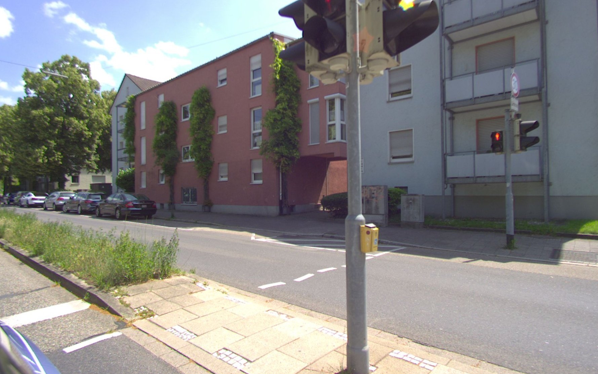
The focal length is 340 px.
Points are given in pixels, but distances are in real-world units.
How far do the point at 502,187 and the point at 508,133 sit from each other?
1.93 metres

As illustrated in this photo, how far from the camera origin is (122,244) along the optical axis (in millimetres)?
9749

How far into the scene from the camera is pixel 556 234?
962 centimetres

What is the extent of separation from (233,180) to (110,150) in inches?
1316

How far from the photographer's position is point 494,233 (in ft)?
34.5

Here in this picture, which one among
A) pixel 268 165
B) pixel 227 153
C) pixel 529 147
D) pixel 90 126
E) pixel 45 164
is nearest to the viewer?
pixel 529 147

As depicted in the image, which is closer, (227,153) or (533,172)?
(533,172)

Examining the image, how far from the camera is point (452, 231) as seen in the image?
11.2m

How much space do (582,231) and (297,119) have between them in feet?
39.4

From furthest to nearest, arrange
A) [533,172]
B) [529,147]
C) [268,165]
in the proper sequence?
[268,165], [533,172], [529,147]

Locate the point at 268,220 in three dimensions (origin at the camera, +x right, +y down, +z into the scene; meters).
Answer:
(-1.53, 1.60, 16.65)

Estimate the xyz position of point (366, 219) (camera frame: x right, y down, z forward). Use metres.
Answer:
(2.65, 1.25, 13.12)

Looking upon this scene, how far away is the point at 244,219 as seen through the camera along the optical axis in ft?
56.2

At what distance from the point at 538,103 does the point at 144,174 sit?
25.7 m

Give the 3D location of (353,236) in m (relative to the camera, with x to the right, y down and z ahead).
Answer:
(1.78, 1.56, 10.98)

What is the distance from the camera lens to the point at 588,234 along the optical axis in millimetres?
9238

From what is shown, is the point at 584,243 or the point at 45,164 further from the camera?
the point at 45,164

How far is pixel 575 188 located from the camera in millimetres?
11136

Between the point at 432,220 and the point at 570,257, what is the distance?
5342mm

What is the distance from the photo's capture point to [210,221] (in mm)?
16884

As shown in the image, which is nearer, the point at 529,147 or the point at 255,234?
the point at 529,147

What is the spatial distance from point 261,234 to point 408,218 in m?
5.34

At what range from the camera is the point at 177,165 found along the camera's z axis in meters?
23.4
